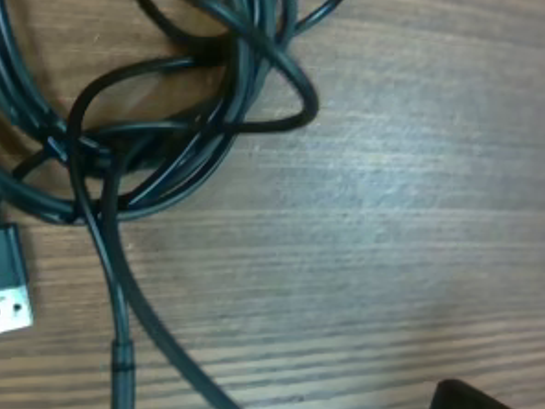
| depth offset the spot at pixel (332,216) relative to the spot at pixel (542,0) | -3.8 cm |
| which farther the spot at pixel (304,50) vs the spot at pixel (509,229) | the spot at pixel (509,229) |
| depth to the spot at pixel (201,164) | 17.3 cm |
